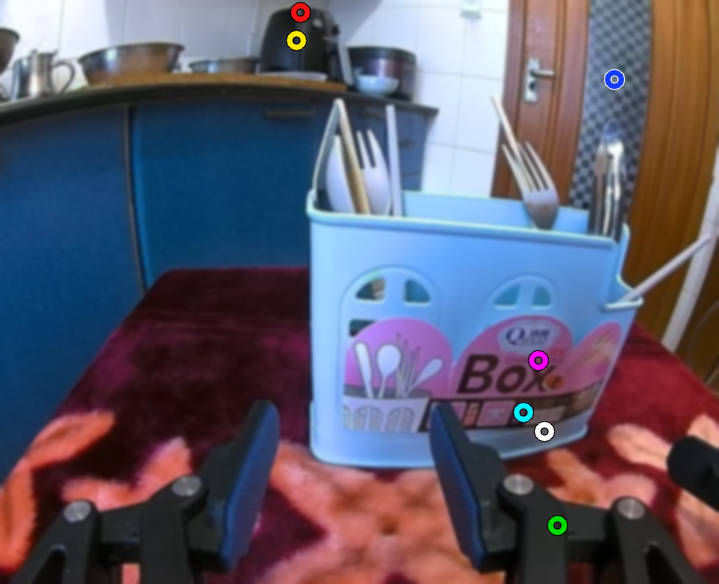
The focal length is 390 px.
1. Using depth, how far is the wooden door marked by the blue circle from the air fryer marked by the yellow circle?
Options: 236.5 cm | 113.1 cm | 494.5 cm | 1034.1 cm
113.1 cm
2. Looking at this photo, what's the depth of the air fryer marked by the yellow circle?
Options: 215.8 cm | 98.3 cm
98.3 cm
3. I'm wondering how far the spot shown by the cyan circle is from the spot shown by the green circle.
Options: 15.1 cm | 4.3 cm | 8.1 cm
15.1 cm
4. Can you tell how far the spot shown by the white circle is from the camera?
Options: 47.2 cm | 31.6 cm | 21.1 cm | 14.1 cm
21.1 cm
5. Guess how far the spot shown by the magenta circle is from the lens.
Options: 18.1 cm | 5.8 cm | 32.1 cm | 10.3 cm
18.1 cm
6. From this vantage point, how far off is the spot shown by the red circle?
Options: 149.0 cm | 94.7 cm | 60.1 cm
94.7 cm
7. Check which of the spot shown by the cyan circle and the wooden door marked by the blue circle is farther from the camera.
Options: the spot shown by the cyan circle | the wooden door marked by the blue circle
the wooden door marked by the blue circle
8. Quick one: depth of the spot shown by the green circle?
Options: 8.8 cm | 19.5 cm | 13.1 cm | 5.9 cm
5.9 cm
